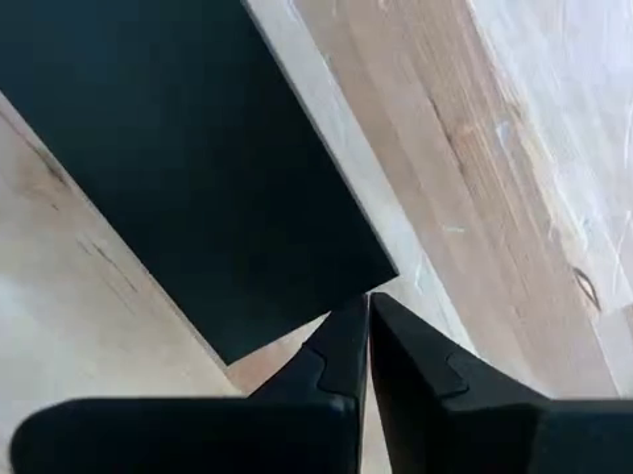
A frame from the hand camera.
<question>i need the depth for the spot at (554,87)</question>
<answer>approx. 13.0 cm</answer>
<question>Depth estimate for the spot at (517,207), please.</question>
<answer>approx. 14.3 cm</answer>
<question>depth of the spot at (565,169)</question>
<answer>approx. 13.9 cm</answer>
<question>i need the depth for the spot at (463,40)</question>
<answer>approx. 12.5 cm</answer>
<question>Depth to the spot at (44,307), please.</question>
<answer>approx. 14.8 cm</answer>
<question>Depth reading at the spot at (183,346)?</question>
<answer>approx. 15.5 cm</answer>
